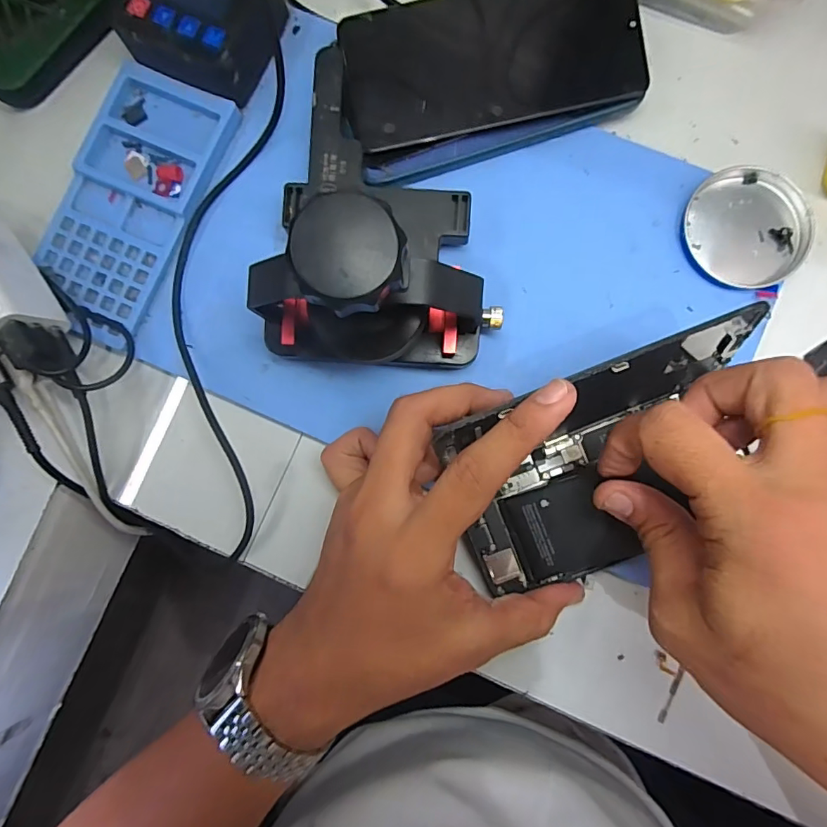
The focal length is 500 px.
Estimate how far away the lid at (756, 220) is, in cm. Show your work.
Endpoints: (680, 229), (815, 229)
Physical span ≈ 7.3 cm
Apparent span = 815 − 680 = 135 px
Distance = focal length × physical span / apparent span = 500 × 7.3 / 135 = 27.0 cm
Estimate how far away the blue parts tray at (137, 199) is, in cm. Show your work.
Endpoints: (185, 85), (78, 303)
Physical span ≈ 13.5 cm
Apparent span = √((185 − 78)² + (303 − 85)²) = 243 px
Distance = focal length × physical span / apparent span = 500 × 13.5 / 243 = 27.8 cm
